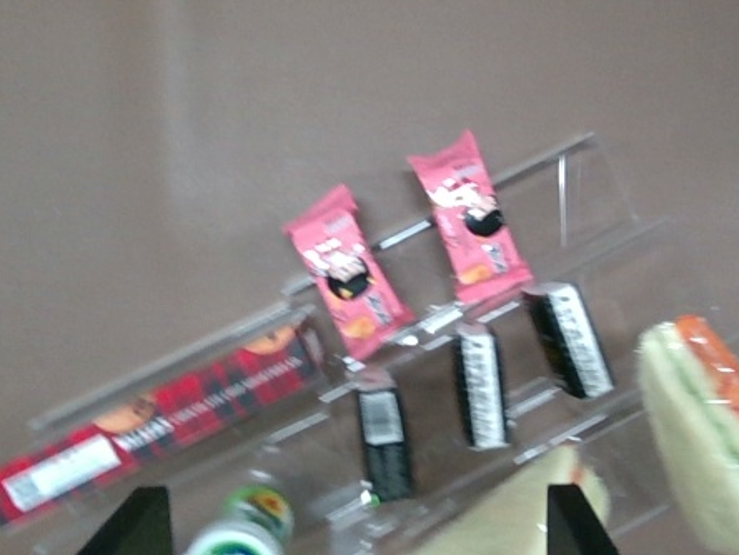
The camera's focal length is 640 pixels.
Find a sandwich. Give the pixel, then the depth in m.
[738, 454], 0.329m

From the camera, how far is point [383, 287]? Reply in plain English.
It's 0.484m away.

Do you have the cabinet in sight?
no

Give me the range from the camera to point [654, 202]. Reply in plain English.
It's 0.547m away.

